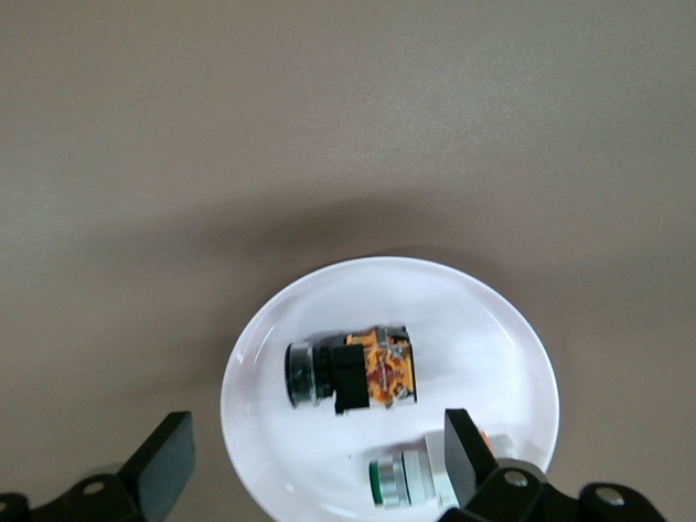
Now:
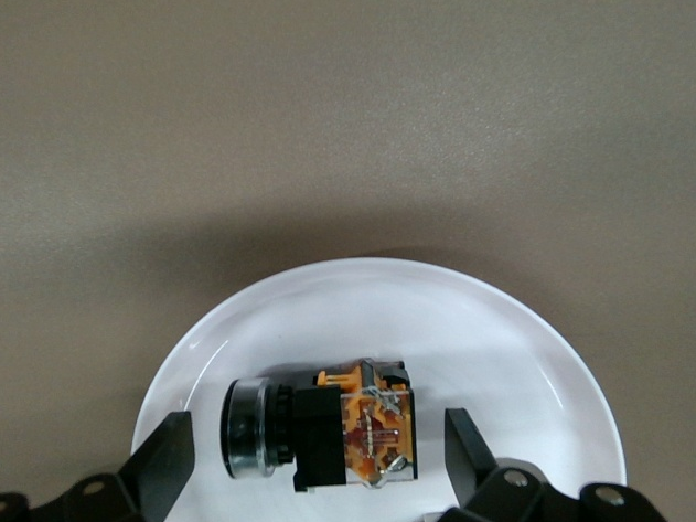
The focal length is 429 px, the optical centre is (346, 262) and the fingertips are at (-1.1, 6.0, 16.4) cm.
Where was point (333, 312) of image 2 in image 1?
[355, 294]
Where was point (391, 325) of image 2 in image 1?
[395, 300]
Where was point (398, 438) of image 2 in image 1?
[403, 376]
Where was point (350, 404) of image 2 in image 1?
[369, 355]
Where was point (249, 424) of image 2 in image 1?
[304, 371]
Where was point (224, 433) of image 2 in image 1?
[288, 377]
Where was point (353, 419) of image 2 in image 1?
[373, 364]
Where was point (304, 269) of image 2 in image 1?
[331, 267]
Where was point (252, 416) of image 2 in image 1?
[305, 366]
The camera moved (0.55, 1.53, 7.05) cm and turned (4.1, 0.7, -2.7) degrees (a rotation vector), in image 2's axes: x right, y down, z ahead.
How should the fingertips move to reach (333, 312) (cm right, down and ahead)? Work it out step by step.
Same point in image 1: (355, 294)
Lens distortion: small, but the point shifts too little to triangulate reliably
Depth ≈ 16.2 cm
Right of the camera = (x - centre x) * depth / focal length = (333 - 346) * 16.2 / 429 = -0.5 cm
Down from the camera = (y - centre y) * depth / focal length = (312 - 262) * 16.2 / 429 = 1.9 cm
From the fingertips = (right, down, depth) - fingertips = (-0.5, 1.9, 16.2) - (-1.1, 6.0, 16.4) = (0.6, -4.1, -0.2) cm
Between the fingers? no
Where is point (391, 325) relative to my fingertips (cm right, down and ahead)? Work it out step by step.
Same point in image 1: (395, 300)
Lens distortion: small
Corrected for the turn = (395, 300) rotated by (-4.1, -0.7, 2.7) degrees = (388, 333)
Shift in y = 333 - 325 = 8 px, too small to triangulate
Depth ≈ 16.2 cm
Right of the camera = (x - centre x) * depth / focal length = (391 - 346) * 16.2 / 429 = 1.7 cm
Down from the camera = (y - centre y) * depth / focal length = (325 - 262) * 16.2 / 429 = 2.4 cm
From the fingertips = (right, down, depth) - fingertips = (1.7, 2.4, 16.2) - (-1.1, 6.0, 16.4) = (2.8, -3.6, -0.2) cm
Between the fingers? no
